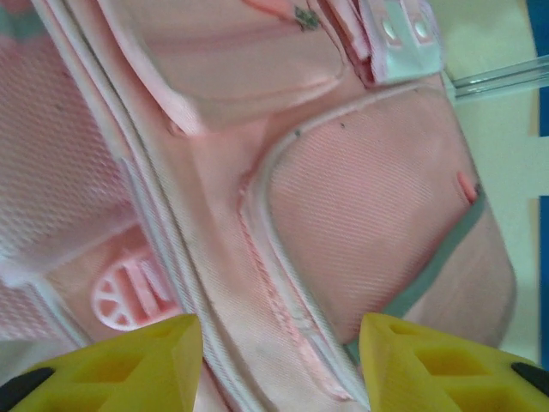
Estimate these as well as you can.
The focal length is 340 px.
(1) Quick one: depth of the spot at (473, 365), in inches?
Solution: 2.6 in from the camera.
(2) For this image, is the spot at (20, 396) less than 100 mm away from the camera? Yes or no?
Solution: Yes.
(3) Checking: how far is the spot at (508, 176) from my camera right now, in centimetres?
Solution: 63.3 cm.
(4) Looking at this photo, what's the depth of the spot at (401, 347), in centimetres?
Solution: I'd estimate 7.0 cm.
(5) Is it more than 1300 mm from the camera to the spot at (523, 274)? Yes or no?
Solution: No.
